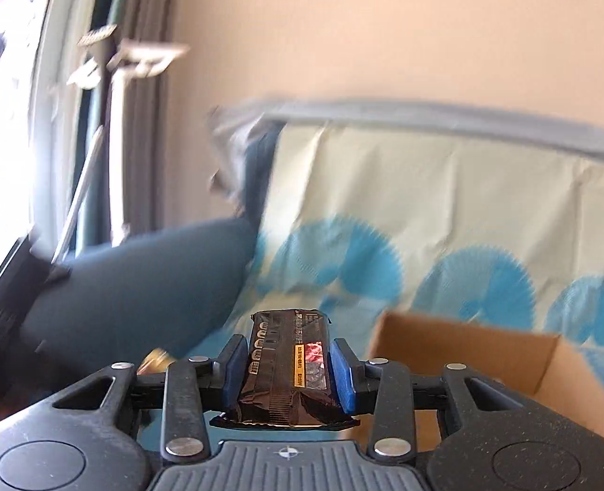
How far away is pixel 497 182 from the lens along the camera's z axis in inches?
26.19

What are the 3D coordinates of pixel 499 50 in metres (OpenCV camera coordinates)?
(0.536, -0.534, 0.739)

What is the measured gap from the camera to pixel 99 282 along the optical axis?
0.404m

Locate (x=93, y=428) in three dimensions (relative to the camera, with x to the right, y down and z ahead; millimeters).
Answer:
(-41, 36, 54)

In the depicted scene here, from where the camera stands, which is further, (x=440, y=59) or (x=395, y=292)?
(x=440, y=59)

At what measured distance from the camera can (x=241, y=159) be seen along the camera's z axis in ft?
2.736

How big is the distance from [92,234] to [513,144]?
1.086 metres

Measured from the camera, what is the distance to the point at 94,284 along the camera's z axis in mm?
395

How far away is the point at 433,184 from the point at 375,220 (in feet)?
0.484

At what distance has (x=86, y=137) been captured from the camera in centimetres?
82.3

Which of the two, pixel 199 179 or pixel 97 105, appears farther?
pixel 199 179

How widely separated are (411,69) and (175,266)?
764 mm

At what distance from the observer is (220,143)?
89.4 centimetres

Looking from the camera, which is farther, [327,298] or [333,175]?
[333,175]

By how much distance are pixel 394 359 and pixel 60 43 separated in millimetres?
1312

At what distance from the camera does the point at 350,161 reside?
2.457ft

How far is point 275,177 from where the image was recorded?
0.794m
